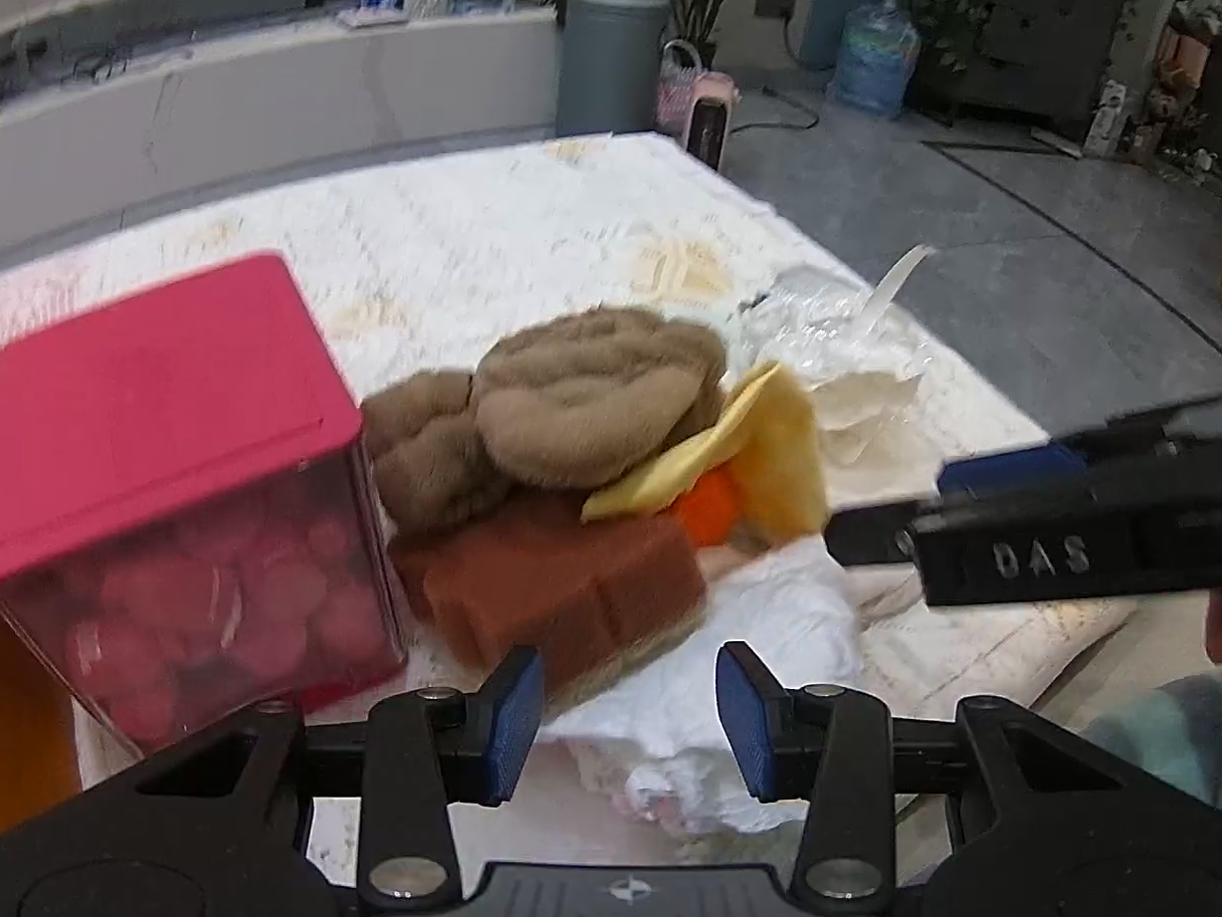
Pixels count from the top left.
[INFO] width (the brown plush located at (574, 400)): 89 mm
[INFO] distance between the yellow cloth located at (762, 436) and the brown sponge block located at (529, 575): 103 mm
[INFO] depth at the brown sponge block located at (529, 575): 210 mm
